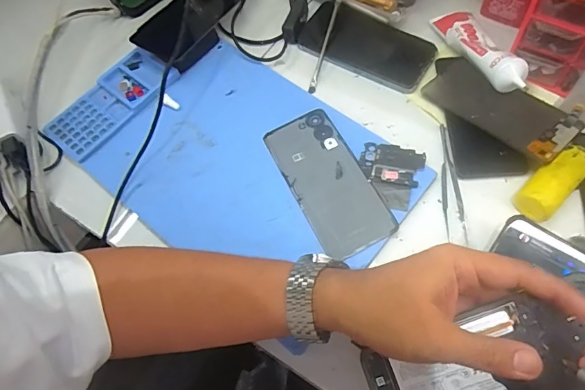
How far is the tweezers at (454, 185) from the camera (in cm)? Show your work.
Edge pixels: (443, 124), (463, 243)
True size across the line of sight ≈ 12.1 cm
Size in pixels = √((463 − 443)² + (243 − 124)²) = 121 px
Focal length ≈ 430 px
Depth = focal length × true size / size in pixels = 430 × 12.1 / 121 = 43.0 cm
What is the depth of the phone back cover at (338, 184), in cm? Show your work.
Edge pixels: (296, 118), (366, 248)
True size across the line of sight ≈ 15.0 cm
Size in pixels = √((366 − 296)² + (248 − 118)²) = 148 px
Depth = focal length × true size / size in pixels = 430 × 15.0 / 148 = 43.6 cm
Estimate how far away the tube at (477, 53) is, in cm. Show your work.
Edge pixels: (443, 16), (524, 88)
True size across the line of sight ≈ 12.0 cm
Size in pixels = √((524 − 443)² + (88 − 16)²) = 108 px
Depth = focal length × true size / size in pixels = 430 × 12.0 / 108 = 47.8 cm
